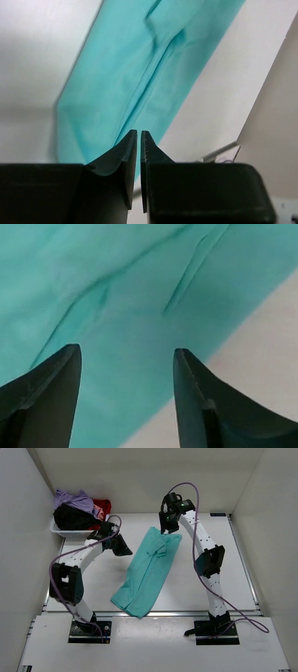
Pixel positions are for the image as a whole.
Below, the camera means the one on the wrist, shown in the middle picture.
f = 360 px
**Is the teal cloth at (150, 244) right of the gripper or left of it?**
right

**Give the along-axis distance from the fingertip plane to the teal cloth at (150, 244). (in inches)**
5.6in

